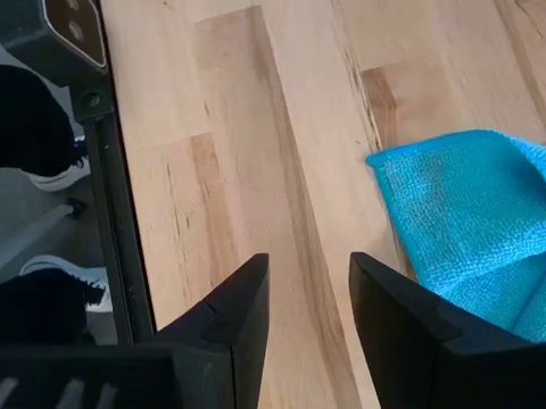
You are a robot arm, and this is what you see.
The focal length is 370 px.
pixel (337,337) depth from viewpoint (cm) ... 18.9
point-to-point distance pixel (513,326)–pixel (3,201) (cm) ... 132.5
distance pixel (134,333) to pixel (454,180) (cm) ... 18.9
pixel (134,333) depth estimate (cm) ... 20.3
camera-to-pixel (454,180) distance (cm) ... 18.5
